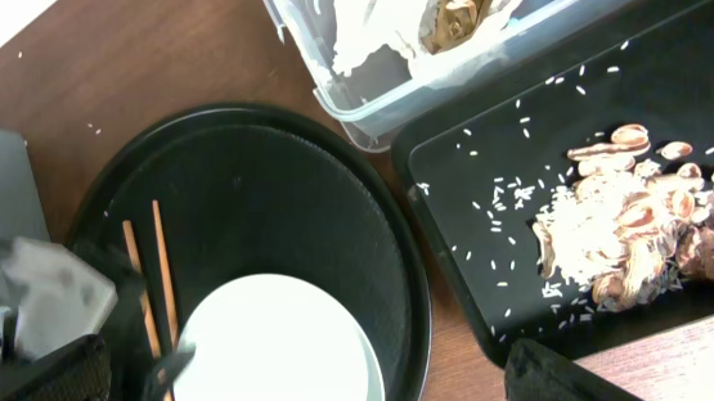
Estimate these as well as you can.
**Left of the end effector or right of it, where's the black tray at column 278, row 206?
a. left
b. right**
a.

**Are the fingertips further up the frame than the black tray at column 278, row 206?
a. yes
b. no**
b.

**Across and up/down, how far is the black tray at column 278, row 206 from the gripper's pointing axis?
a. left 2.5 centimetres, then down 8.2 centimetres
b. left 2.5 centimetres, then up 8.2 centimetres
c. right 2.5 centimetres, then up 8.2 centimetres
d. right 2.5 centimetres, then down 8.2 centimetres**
a.

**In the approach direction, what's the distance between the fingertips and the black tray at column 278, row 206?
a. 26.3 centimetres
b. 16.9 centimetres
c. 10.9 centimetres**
a.

